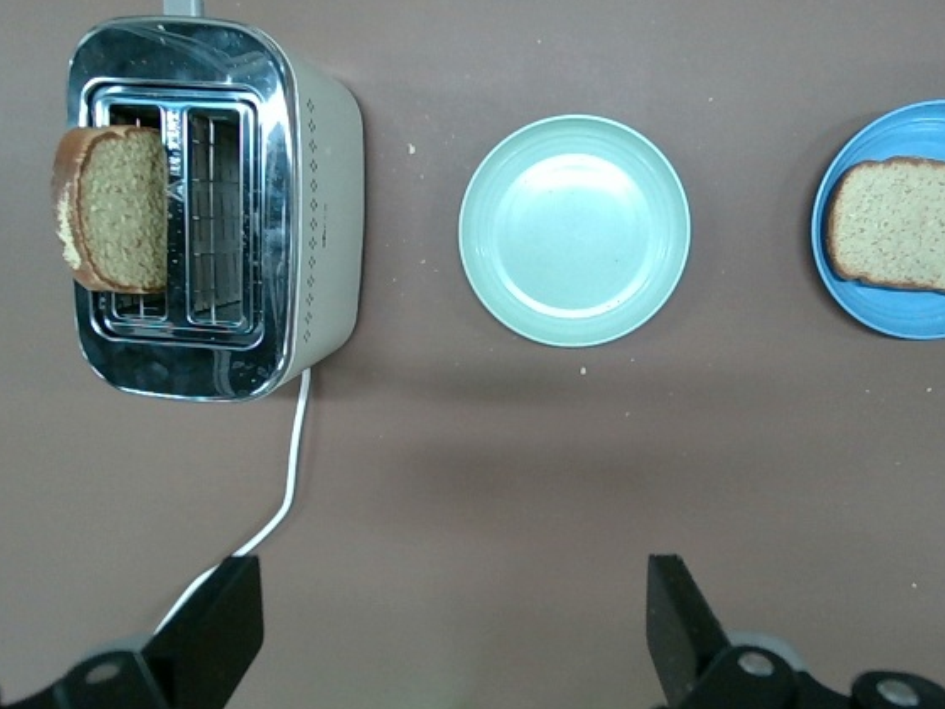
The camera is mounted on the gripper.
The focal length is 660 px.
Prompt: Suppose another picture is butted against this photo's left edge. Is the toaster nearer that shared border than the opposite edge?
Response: Yes.

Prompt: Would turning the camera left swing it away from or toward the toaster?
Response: Toward.

